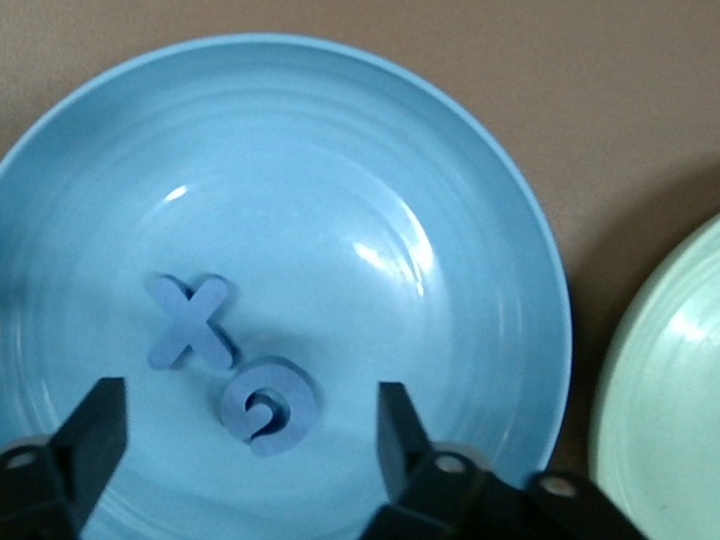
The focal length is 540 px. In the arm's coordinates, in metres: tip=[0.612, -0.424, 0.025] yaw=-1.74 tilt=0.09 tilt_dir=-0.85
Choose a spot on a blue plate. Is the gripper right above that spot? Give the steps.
Blue plate: at (375, 237)
Where the gripper would land: (252, 394)
Offset right in the picture ≈ 0.044 m
Offset up in the picture ≈ 0.052 m
Picture right, in the arm's axes = (cos(yaw), sin(yaw)) = (cos(-1.74), sin(-1.74)) = (-0.168, -0.986)
Picture up, in the arm's axes = (-sin(yaw), cos(yaw)) = (0.986, -0.168)
Move = offset right × picture right + offset up × picture up = 0.044 × (-0.168, -0.986) + 0.052 × (0.986, -0.168) = (0.044, -0.052) m
New position = tip + move = (0.612, -0.424) + (0.044, -0.052) = (0.656, -0.476) m
Distance to move = √(0.044² + (-0.052)²) = 0.068 m
Lined up (within 0.02 m)? 0.068 ≥ 0.02, so no
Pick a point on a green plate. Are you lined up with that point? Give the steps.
Green plate: at (660, 414)
Where the gripper would land: (252, 394)
Offset right in the picture ≈ 0.144 m
Offset up in the picture ≈ -0.013 m
Picture right, in the arm's axes = (cos(yaw), sin(yaw)) = (cos(-1.74), sin(-1.74)) = (-0.168, -0.986)
Picture up, in the arm's axes = (-sin(yaw), cos(yaw)) = (0.986, -0.168)
Move = offset right × picture right + offset up × picture up = 0.144 × (-0.168, -0.986) + (-0.013) × (0.986, -0.168) = (-0.037, -0.140) m
New position = tip + move = (0.612, -0.424) + (-0.037, -0.140) = (0.575, -0.564) m
Distance to move = √((-0.037)² + (-0.140)²) = 0.145 m
Lined up (within 0.02 m)? 0.145 ≥ 0.02, so no
